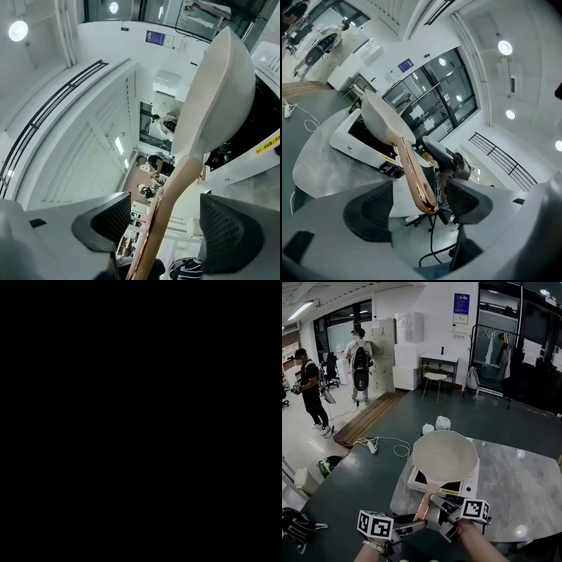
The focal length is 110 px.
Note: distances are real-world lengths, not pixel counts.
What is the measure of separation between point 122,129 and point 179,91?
2.706 metres

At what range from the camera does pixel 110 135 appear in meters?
3.482

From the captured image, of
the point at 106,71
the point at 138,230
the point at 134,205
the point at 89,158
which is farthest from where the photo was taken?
the point at 134,205

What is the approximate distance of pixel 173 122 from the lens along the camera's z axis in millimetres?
2921

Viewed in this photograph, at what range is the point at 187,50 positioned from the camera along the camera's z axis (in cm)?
170.4

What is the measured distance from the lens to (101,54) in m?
2.636

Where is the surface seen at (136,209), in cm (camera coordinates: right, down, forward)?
(-30.1, 364.4, 500.3)

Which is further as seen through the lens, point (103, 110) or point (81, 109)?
point (103, 110)

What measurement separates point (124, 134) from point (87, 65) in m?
2.485

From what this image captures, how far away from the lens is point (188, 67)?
1.971 metres

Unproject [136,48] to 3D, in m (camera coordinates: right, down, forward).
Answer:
(-0.185, -2.224, 2.148)

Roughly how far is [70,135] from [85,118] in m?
0.390

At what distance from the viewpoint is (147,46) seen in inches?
79.68

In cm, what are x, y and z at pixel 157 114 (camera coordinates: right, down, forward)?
(53.7, -80.1, 320.7)

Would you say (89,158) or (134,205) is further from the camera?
(134,205)

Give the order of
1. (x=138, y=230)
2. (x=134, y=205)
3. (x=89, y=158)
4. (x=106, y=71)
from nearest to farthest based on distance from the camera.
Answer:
(x=138, y=230) < (x=106, y=71) < (x=89, y=158) < (x=134, y=205)

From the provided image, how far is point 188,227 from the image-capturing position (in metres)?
1.125

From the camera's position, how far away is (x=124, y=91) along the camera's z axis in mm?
3167

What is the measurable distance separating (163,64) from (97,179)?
3.960m

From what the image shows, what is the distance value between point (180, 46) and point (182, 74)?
665mm

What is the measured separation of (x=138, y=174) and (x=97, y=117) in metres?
3.998

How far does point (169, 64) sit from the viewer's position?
7.023 ft

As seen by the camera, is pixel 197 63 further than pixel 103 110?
No
